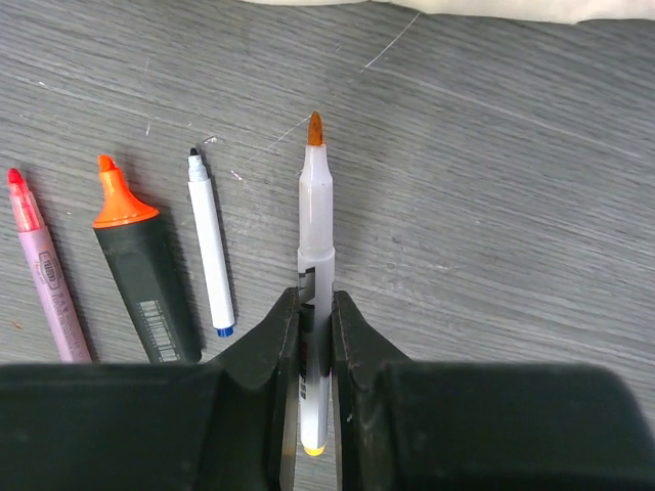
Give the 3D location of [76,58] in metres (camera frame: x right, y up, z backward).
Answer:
(-0.095, 0.074, -0.154)

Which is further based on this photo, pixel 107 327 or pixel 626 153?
pixel 107 327

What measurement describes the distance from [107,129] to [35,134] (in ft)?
0.099

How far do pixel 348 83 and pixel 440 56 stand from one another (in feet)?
0.122

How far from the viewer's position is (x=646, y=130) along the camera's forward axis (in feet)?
0.545

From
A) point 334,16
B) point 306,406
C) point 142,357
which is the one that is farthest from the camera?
point 142,357

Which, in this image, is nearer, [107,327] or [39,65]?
[39,65]

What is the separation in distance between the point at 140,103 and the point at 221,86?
0.110 feet

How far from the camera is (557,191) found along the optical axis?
6.84 inches

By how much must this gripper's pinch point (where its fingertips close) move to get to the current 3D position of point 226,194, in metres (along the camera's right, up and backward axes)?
(-0.039, 0.042, -0.023)

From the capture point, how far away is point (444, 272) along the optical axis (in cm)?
18.5

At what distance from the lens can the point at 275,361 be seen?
0.081m

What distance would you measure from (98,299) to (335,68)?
148 millimetres

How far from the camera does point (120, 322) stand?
0.191 meters

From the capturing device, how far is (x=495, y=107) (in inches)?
6.39

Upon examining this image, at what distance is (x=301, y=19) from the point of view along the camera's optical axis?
151mm

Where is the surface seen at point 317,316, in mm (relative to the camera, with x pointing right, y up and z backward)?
(-1, -20, -120)

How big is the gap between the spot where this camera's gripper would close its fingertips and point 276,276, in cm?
4.0

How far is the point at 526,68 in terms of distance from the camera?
0.517ft

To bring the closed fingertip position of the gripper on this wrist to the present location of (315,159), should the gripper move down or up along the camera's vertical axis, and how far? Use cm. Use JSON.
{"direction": "up", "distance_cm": 4.5}

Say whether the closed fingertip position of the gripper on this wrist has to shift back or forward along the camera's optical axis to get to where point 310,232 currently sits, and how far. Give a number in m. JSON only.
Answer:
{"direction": "back", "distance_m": 0.026}

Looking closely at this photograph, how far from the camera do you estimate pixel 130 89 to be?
0.158 meters

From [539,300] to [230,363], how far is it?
165 millimetres

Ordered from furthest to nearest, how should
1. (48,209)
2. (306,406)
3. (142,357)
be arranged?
(142,357) → (48,209) → (306,406)

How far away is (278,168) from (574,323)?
161mm

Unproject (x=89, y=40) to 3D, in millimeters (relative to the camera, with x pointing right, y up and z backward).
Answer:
(-89, 81, -153)

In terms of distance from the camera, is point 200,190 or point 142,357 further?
point 142,357
